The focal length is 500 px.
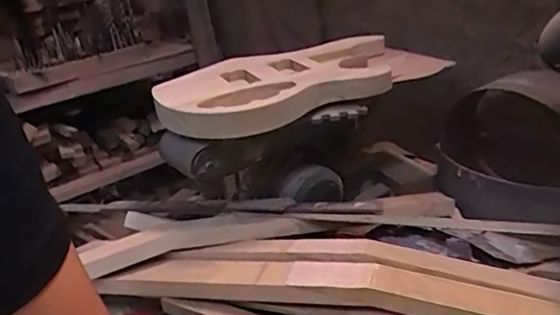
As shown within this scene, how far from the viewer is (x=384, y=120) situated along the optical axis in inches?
53.78

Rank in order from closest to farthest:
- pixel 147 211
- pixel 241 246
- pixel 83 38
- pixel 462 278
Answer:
pixel 462 278
pixel 241 246
pixel 147 211
pixel 83 38

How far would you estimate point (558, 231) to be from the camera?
705mm

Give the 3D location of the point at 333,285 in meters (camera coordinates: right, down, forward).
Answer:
(0.071, 0.169, 0.665)

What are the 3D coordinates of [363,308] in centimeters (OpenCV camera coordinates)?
(10.8, 19.4, 64.6)

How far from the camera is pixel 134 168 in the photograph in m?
1.789

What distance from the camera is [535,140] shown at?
92.0 cm

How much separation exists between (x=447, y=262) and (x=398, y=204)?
201 millimetres

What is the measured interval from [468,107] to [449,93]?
0.160 feet

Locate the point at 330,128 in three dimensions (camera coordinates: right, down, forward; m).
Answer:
(0.084, -0.048, 0.838)

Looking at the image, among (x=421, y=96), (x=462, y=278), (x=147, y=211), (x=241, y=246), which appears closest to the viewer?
(x=462, y=278)

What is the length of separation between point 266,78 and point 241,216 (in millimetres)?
246

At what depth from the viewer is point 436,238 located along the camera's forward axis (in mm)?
875

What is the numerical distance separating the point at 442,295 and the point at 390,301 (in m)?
0.065

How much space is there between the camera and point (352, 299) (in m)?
0.651

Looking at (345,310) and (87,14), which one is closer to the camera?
(345,310)

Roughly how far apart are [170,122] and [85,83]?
104.2cm

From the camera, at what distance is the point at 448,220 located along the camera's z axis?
776mm

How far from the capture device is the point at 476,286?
0.639 m

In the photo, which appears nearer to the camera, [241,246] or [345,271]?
[345,271]

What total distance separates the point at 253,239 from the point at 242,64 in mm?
342

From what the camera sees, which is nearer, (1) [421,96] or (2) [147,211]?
(2) [147,211]

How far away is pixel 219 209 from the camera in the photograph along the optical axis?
895 millimetres
